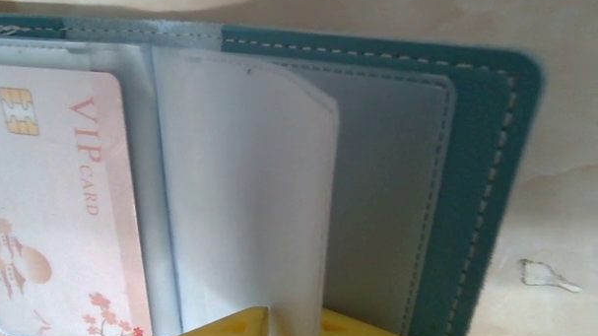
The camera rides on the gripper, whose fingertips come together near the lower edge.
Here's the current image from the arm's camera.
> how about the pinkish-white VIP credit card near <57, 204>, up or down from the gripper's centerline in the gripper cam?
Up
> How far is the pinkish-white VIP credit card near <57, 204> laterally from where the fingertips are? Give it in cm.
Left: 5.9 centimetres
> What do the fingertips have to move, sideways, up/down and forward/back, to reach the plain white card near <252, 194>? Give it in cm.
Left: 0.8 centimetres / up: 3.0 centimetres / forward: 1.0 centimetres
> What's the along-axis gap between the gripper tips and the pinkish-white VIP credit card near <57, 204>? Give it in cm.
1.9 centimetres
